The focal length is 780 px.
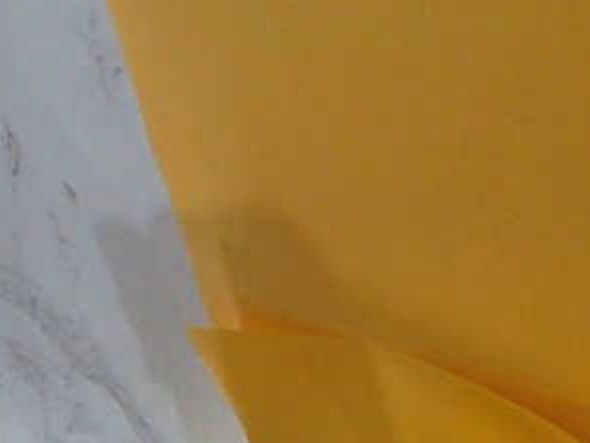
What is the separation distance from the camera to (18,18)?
0.141 metres

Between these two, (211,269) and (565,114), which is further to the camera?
(211,269)

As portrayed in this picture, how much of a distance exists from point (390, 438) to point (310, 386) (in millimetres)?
15

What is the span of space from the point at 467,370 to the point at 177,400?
8.0cm

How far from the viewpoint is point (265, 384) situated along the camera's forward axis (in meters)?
0.112

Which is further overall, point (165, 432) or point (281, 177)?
point (165, 432)

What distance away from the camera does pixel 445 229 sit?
0.073 m

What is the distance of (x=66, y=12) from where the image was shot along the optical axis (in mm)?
125

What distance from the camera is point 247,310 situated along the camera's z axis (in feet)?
0.367

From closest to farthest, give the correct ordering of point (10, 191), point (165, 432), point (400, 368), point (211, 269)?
point (400, 368), point (211, 269), point (165, 432), point (10, 191)

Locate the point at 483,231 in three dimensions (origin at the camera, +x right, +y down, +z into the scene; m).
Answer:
(0.017, 0.001, 0.069)

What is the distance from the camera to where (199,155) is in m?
0.107

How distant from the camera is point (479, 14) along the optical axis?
6.1cm

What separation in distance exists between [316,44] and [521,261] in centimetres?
3.1

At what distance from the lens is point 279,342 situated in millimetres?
105

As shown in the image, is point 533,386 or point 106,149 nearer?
point 533,386

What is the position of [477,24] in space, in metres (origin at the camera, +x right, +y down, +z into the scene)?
(0.015, -0.016, 0.062)

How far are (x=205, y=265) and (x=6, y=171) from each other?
0.261 feet

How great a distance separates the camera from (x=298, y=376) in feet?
0.342

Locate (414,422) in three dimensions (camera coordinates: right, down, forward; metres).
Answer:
(0.013, 0.022, 0.086)

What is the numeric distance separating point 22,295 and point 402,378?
142mm

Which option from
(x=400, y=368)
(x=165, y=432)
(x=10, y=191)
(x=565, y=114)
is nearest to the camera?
(x=565, y=114)

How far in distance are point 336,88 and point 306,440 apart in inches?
2.07
